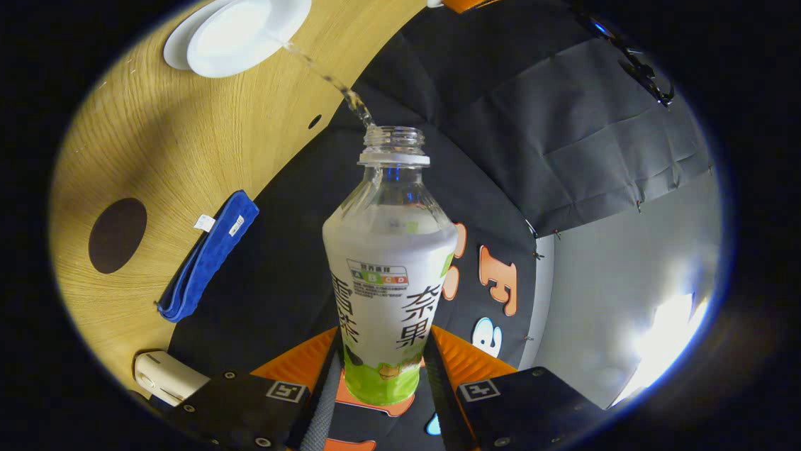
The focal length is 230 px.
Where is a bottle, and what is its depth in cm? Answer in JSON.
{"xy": [390, 234], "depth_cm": 7.6}
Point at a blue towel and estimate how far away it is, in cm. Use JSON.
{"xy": [200, 259], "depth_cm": 29.6}
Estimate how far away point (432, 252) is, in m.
0.076
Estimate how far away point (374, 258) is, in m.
0.075
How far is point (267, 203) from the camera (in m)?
0.514
